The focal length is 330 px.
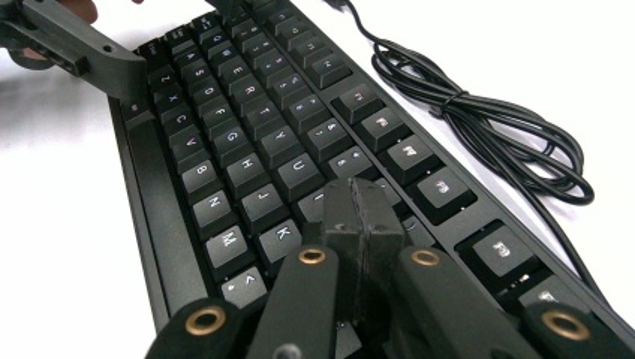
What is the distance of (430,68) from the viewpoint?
16.7 cm

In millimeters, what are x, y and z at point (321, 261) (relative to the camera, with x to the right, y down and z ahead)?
(1, 17, 67)

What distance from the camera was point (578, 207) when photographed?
0.416ft

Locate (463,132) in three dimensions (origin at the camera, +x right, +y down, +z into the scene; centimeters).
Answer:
(6.8, -2.2, 15.0)

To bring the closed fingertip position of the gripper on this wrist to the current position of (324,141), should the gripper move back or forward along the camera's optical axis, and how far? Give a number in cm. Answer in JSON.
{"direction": "forward", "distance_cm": 2.7}

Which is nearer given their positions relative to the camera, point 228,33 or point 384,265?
point 384,265

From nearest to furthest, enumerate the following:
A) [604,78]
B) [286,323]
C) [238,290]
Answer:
[286,323] < [238,290] < [604,78]

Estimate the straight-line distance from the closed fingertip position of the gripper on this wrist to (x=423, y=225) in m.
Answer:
0.03

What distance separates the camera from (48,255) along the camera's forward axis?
0.507 ft

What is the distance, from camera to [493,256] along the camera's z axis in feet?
0.34

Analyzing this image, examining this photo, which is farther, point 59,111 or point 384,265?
point 59,111

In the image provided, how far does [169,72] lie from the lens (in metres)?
0.19

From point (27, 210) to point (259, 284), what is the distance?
14.8 centimetres

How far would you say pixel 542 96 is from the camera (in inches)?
6.28

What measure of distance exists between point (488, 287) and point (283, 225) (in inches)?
2.83

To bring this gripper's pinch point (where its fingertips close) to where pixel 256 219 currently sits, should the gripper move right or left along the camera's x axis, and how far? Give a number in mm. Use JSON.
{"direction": "left", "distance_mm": 32}

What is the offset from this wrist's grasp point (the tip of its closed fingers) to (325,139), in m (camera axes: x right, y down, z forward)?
(-0.005, -0.024, 0.027)

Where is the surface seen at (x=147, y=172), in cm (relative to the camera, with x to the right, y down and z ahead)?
(-8.0, -0.3, 15.3)

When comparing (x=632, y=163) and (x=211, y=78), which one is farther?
(x=211, y=78)

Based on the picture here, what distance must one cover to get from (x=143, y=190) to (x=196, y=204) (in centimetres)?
3.2

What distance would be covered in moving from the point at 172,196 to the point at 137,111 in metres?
0.07

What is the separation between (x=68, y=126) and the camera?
205 millimetres

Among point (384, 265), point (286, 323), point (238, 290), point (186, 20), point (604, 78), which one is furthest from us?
point (186, 20)

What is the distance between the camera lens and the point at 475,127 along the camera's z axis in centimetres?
14.3

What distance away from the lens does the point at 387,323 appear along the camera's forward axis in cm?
7.9

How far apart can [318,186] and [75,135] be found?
16.7 centimetres

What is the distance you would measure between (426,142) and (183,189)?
10.8 cm
